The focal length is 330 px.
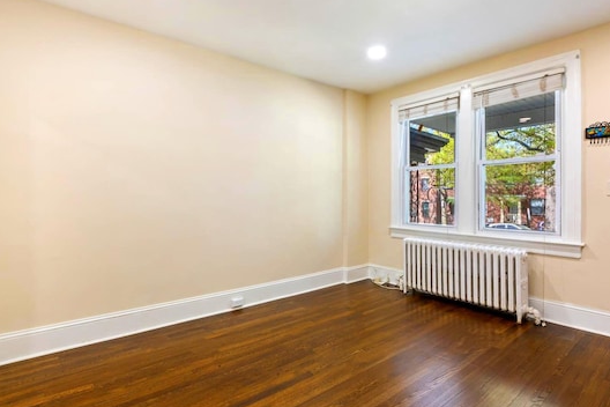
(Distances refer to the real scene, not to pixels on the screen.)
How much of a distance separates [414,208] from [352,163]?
106 cm

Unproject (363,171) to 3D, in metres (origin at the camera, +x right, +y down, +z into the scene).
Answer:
(0.87, -0.47, 4.90)

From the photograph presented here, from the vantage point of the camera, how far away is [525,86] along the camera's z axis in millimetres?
3277

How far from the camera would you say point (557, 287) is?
3.12 metres

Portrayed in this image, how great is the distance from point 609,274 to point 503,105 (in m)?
1.88

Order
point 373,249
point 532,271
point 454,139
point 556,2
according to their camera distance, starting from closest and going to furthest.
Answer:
point 556,2
point 532,271
point 454,139
point 373,249

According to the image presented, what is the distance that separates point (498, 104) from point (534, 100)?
33 cm

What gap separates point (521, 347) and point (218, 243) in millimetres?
2898

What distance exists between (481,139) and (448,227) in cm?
110

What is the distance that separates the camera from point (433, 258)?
12.6 feet

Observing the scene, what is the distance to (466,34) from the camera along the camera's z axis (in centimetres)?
301

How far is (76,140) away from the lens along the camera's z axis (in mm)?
2750

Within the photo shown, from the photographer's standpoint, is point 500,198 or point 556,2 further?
point 500,198

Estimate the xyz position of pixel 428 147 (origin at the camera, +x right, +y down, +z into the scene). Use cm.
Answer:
(164, -75, 435)

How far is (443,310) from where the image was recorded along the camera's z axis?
3561 mm

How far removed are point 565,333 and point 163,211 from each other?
3.80 meters

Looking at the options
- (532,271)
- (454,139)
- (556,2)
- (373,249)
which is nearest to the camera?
(556,2)

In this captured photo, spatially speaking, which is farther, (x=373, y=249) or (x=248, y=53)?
(x=373, y=249)

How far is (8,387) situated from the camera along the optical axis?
2.20 meters

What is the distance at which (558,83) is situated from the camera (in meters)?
3.05

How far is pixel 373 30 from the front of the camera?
2955mm

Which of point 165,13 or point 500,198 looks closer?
point 165,13

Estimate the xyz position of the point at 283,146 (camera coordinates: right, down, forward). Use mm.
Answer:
(-255, -700, 4040)
